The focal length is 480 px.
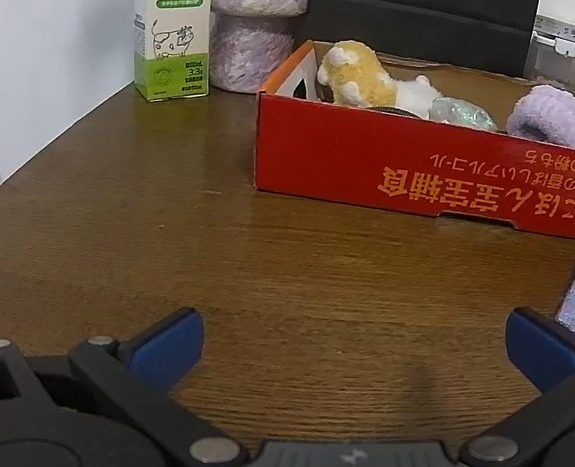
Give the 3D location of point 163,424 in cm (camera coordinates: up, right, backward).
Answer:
(-3.1, -2.0, -7.0)

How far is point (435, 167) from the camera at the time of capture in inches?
11.60

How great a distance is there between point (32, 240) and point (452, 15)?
452mm

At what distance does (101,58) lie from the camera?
63.1 cm

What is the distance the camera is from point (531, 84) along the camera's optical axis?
44.9 cm

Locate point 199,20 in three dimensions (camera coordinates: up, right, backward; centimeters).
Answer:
(21.9, -9.8, -45.6)

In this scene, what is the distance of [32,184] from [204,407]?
0.23 metres

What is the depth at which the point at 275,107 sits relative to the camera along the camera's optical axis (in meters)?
0.29

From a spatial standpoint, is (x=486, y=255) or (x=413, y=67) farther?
(x=413, y=67)

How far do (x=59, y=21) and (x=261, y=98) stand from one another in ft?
1.67

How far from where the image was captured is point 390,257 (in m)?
0.28

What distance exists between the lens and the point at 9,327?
0.20m

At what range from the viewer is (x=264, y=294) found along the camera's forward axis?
0.797 feet

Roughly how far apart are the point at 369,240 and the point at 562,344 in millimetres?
196

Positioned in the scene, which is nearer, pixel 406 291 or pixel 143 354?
pixel 143 354

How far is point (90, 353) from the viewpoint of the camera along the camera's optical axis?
0.09m

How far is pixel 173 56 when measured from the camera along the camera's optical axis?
0.47 meters

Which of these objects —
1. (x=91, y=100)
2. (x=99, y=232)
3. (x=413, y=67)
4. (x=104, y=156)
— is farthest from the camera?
(x=91, y=100)

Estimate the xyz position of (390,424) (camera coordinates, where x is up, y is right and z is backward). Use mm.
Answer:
(-78, 39, -178)

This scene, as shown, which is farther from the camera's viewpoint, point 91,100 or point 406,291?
point 91,100

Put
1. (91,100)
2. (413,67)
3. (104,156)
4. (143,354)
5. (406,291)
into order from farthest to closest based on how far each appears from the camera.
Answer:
(91,100), (413,67), (104,156), (406,291), (143,354)

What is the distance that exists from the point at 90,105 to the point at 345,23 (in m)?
0.42

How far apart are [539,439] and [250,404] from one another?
14.1 centimetres
